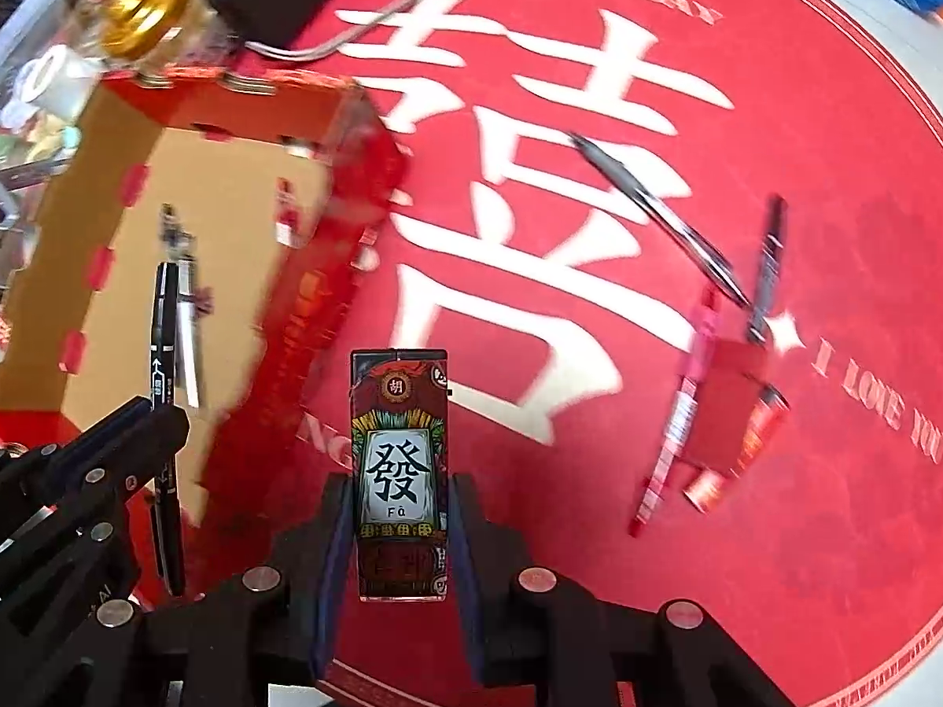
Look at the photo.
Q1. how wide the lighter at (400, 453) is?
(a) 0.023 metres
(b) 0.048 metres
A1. a

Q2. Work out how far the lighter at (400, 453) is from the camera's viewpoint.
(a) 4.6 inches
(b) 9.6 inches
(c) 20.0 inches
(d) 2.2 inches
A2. a

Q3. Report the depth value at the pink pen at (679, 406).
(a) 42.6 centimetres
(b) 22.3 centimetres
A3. b

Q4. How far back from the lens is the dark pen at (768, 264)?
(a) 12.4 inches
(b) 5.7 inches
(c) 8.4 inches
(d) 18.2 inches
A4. c

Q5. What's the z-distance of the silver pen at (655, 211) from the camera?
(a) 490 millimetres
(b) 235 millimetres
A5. b

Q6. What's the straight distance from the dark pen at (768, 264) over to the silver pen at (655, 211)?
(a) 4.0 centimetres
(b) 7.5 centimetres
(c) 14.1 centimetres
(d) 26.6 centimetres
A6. b

